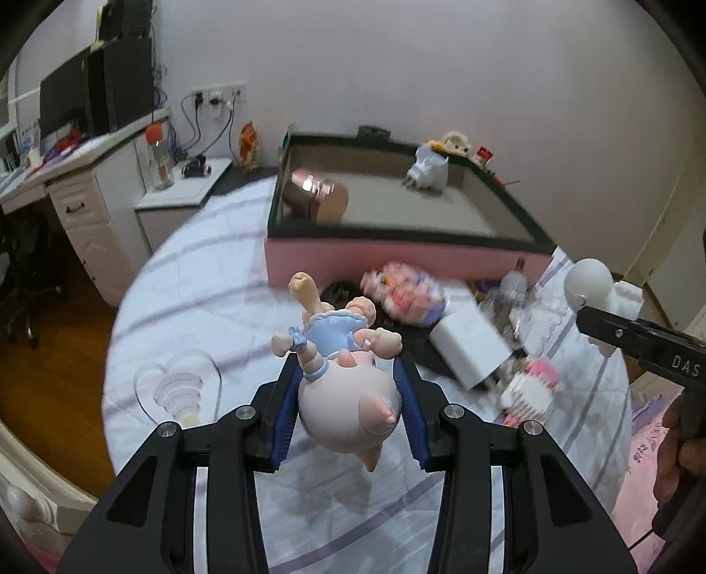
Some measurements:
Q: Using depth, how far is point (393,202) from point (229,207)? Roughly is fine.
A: Roughly 20 cm in a straight line.
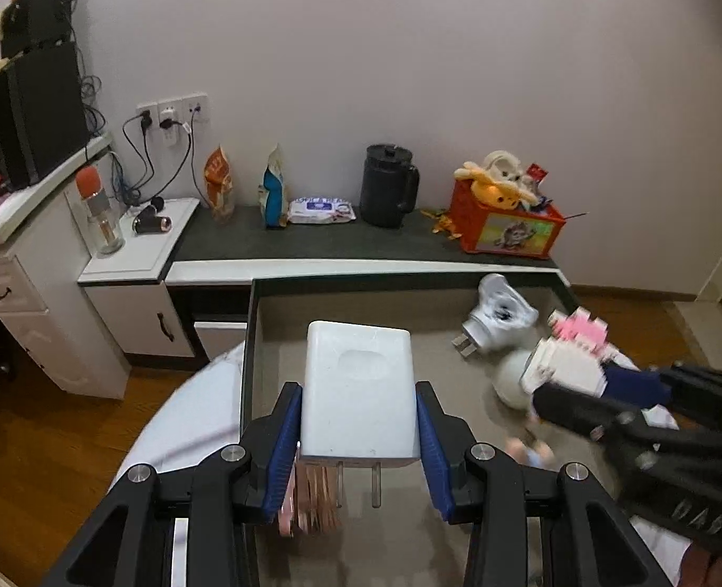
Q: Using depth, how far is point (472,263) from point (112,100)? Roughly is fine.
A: Roughly 124 cm in a straight line.
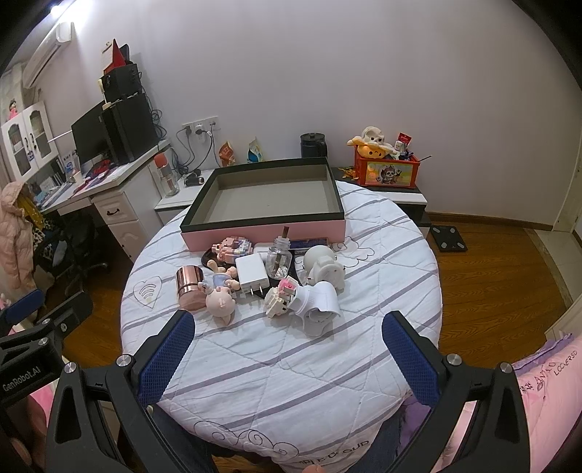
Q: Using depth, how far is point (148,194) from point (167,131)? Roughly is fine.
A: Roughly 47 cm in a straight line.
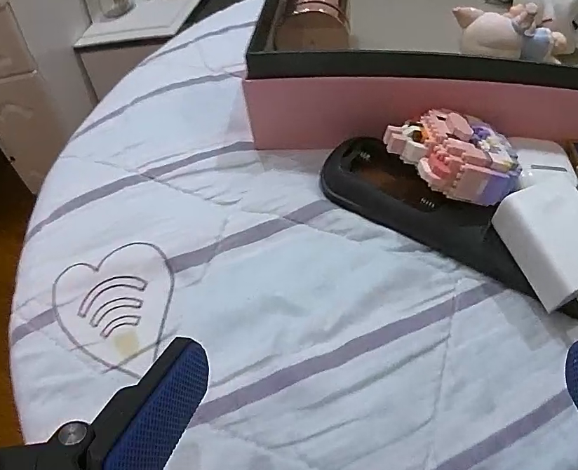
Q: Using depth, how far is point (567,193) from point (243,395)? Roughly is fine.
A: Roughly 16 cm in a straight line.
